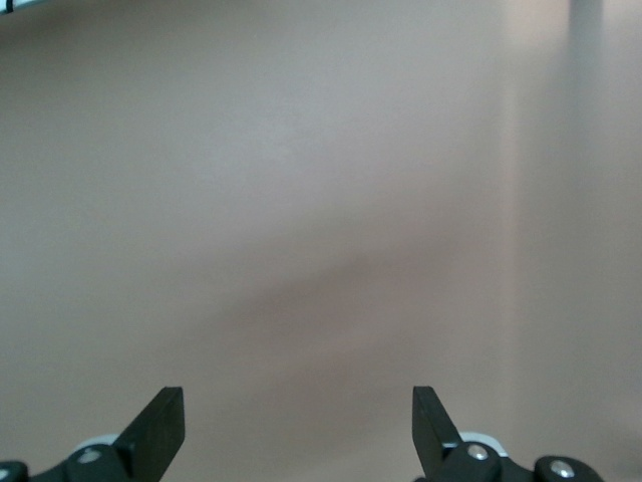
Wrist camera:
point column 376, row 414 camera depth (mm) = 585
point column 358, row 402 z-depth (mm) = 580
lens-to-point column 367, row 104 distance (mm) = 512
